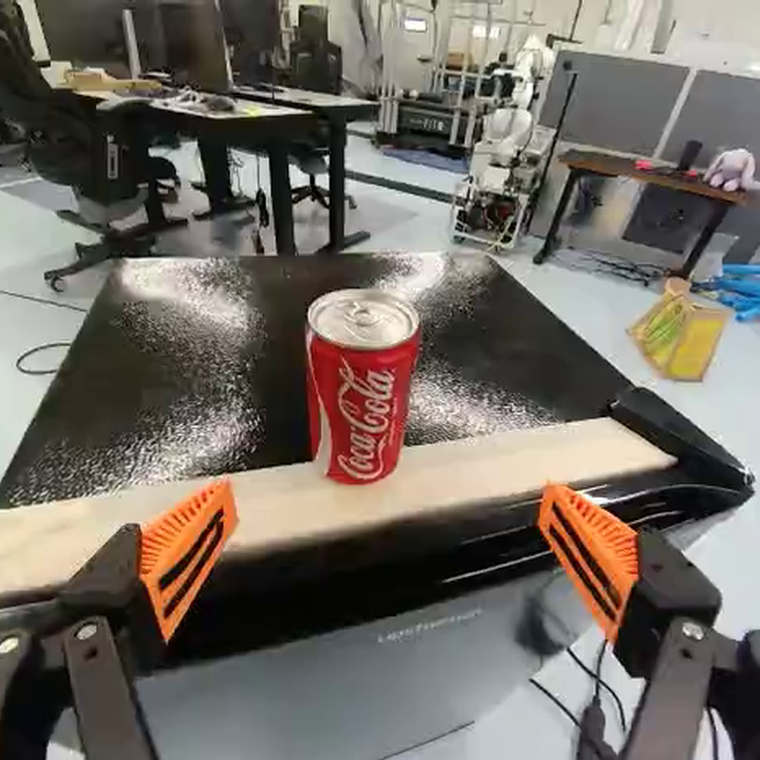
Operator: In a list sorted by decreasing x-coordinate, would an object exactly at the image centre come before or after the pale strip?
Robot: before
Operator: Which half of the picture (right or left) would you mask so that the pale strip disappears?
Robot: left
